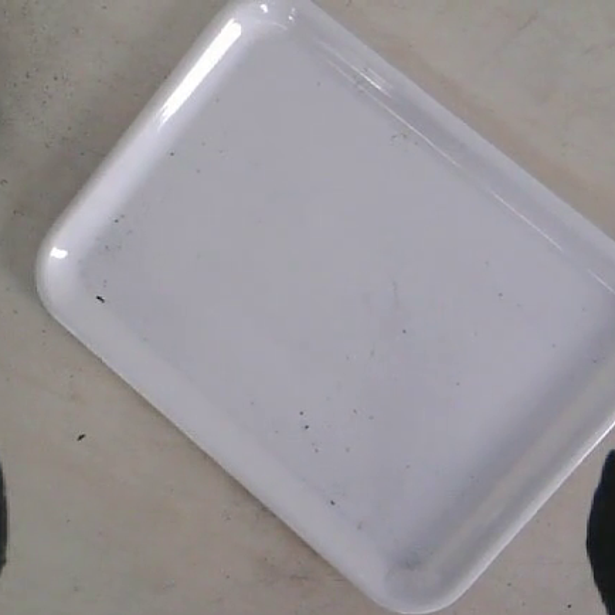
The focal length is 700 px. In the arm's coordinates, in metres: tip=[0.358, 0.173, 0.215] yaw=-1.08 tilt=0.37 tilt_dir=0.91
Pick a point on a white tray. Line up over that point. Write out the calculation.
White tray: pixel (377, 322)
Going straight down, the gripper lands at: (369, 373)
Offset right in the image ≈ 0.004 m
Offset up in the image ≈ 0.024 m
Image right, in the arm's axes = (cos(yaw), sin(yaw)) = (cos(-1.08), sin(-1.08)) = (0.471, -0.882)
Image up, in the arm's axes = (-sin(yaw), cos(yaw)) = (0.882, 0.471)
Move = offset right × image right + offset up × image up = 0.004 × (0.471, -0.882) + 0.024 × (0.882, 0.471) = (0.023, 0.008) m
New position = tip + move = (0.358, 0.173) + (0.023, 0.008) = (0.381, 0.181) m
Distance to move = √(0.023² + 0.008²) = 0.024 m
Already lined up (within 0.02 m)? 0.024 ≥ 0.02, so no
